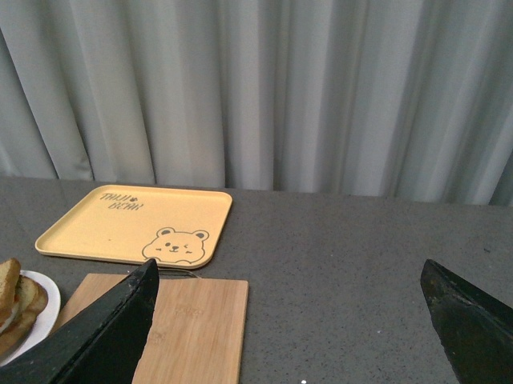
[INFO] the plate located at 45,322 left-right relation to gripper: left
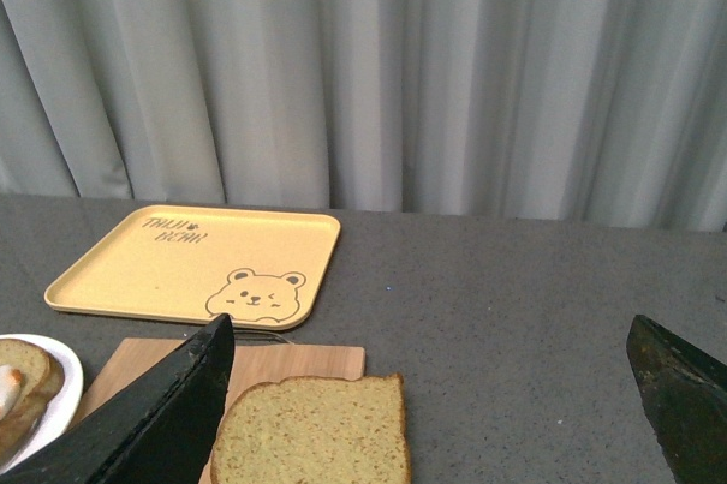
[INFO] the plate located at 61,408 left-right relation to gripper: left
